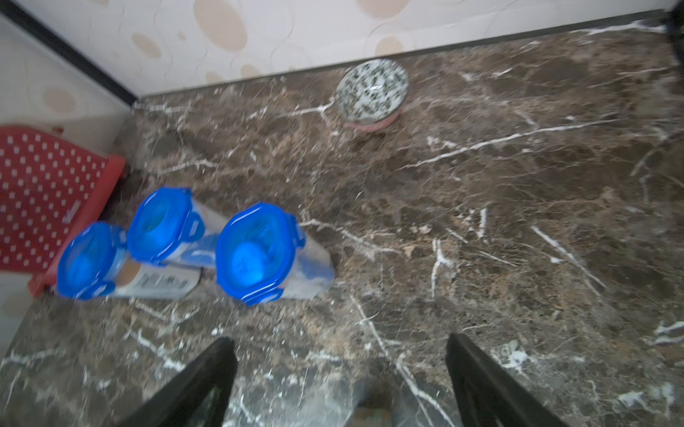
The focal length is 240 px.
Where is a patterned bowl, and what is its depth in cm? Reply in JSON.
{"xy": [371, 91], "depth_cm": 41.5}
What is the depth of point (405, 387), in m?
0.275
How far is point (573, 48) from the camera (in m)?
0.357
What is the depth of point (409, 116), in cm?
39.8
